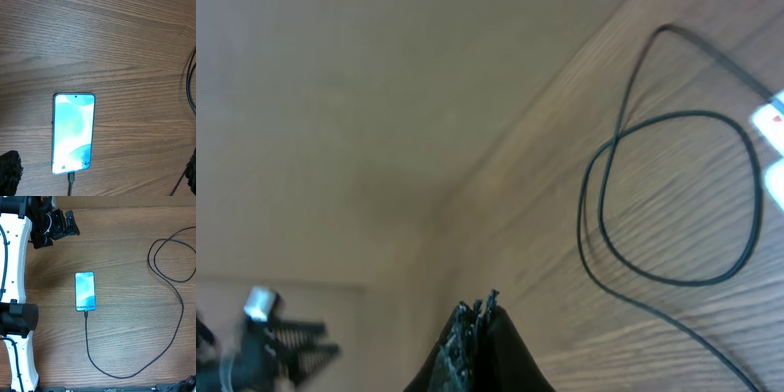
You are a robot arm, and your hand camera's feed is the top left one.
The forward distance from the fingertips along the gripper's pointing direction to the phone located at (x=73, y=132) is 19.8 cm.
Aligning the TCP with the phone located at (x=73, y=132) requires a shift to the left.
